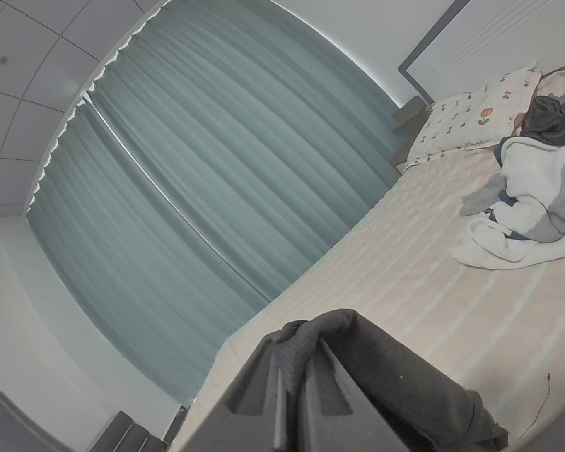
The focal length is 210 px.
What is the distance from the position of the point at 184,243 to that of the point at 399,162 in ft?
5.454

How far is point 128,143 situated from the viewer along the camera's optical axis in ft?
4.742

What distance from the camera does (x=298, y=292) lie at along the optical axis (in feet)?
3.382

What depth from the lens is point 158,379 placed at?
67.82 inches

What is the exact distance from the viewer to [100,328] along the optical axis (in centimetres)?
167.5

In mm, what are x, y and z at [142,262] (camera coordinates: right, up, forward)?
(-1146, -303, 1564)

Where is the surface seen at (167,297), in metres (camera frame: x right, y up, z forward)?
(-0.945, -0.591, 1.593)

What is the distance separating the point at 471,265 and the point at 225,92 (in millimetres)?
1682

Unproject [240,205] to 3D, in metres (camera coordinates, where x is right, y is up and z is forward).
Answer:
(-0.297, 0.145, 1.479)

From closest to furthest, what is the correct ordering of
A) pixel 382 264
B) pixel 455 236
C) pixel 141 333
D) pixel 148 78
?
1. pixel 455 236
2. pixel 382 264
3. pixel 148 78
4. pixel 141 333

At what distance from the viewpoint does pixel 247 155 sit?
1.434 m

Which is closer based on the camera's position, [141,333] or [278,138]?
[278,138]

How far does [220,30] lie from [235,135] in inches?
37.48

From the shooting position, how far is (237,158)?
1.438 meters

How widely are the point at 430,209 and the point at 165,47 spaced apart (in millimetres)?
2189

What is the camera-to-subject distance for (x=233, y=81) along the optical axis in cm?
136.7

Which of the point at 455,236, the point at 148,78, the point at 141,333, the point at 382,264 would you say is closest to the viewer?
the point at 455,236

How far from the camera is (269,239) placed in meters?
1.503

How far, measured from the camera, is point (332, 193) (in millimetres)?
1451

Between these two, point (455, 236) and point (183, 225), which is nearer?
point (455, 236)

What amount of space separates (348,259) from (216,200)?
3.330 ft

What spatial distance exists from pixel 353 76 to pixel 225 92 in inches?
37.72

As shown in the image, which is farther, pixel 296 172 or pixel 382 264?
pixel 296 172
